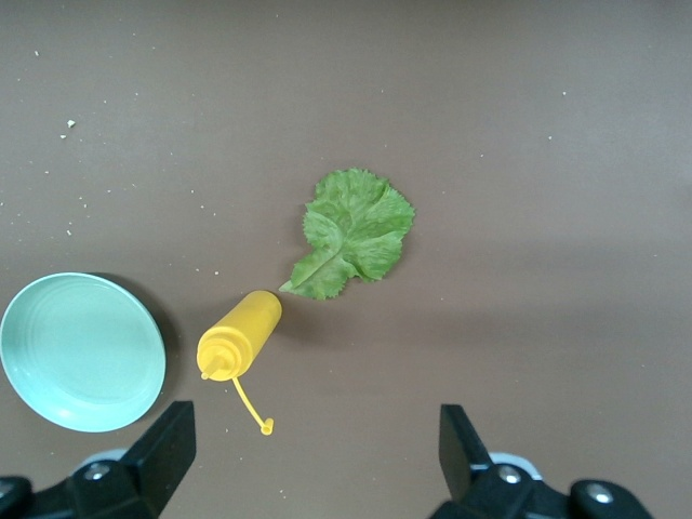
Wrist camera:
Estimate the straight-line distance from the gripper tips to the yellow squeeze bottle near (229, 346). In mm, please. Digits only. 199
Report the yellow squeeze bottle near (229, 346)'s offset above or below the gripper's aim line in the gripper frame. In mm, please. down by 31
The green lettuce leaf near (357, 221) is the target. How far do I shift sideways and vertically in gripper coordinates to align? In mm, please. right by 23, up by 69
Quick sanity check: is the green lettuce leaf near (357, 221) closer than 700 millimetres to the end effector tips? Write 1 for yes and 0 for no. 1
